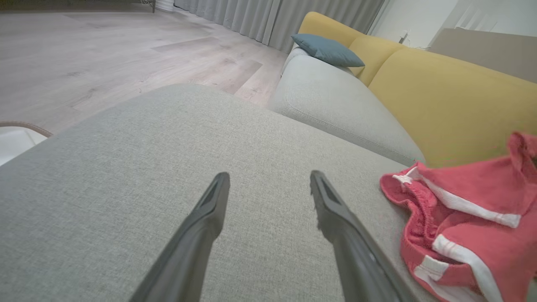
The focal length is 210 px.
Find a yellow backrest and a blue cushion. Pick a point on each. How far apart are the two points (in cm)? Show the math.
Yellow backrest: pixel (440, 92), depth: about 80.0 cm
Blue cushion: pixel (327, 50), depth: about 151.2 cm
Difference across the image: about 59.7 cm
Depth difference = 151.2 - 80.0 = 71.2 cm
Straight-line distance = sqrt(difference across the image^2 + depth difference^2) = sqrt(59.7^2 + 71.2^2) = 92.9 cm
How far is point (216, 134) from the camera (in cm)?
29.9
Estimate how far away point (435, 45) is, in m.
1.449
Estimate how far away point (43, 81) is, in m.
0.810
